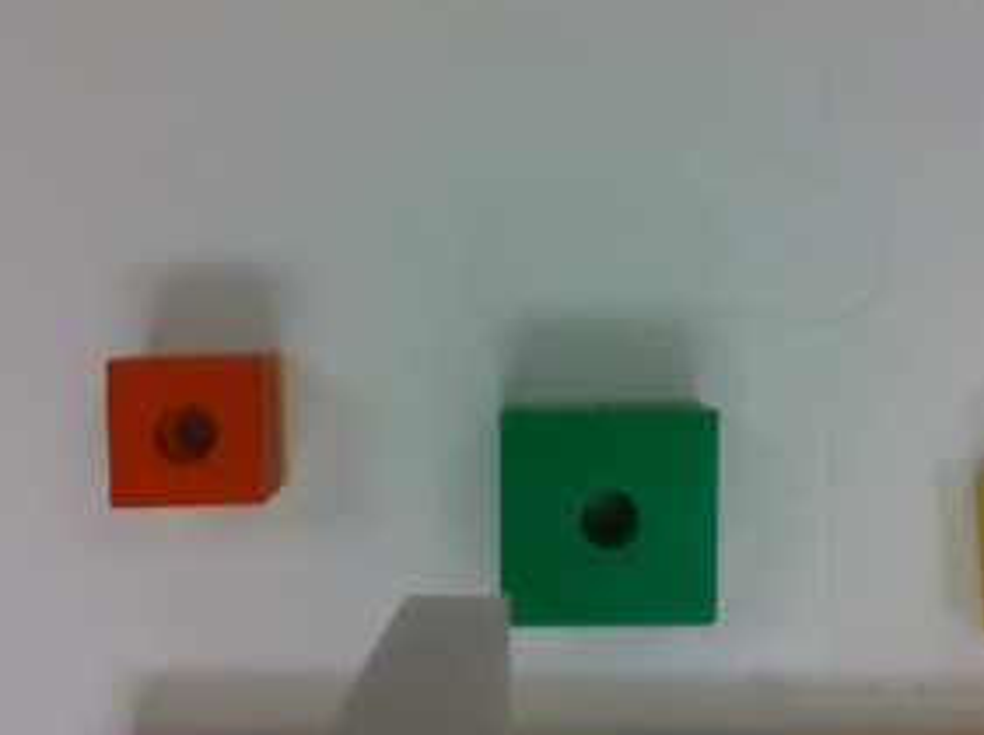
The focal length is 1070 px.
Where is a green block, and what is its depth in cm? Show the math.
Position in the image: (607, 488)
Endpoints: (609, 407), (609, 624)
Span in pixels = 624 - 407 = 217 px
Actual span: about 5.4 cm
Distance = focal length * actual span / span in pixels = 1070 * 5.4 / 217 = 26.6 cm
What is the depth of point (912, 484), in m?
0.30
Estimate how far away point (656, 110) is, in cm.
29.7
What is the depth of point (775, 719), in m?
0.30
